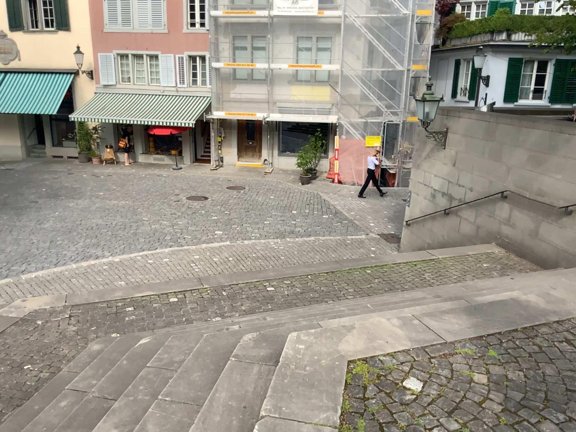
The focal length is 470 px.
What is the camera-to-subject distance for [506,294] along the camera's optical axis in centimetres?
338

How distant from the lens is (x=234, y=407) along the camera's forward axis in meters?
2.31

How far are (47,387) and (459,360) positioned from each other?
3056 mm

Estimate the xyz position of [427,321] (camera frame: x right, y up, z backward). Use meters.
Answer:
(0.88, -0.64, -2.90)

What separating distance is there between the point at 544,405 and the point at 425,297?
1.28m

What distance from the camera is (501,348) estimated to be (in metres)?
2.65

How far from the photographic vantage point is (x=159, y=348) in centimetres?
340

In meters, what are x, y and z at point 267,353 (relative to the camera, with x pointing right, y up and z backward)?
(-0.09, -0.79, -2.74)

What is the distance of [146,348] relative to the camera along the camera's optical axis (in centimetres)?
352

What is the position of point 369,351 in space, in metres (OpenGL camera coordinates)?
(0.47, -0.73, -2.58)

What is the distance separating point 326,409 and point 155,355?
163 centimetres

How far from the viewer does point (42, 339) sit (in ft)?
15.9

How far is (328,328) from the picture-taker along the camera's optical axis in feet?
9.18

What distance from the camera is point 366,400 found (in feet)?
7.17

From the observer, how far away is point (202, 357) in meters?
2.99
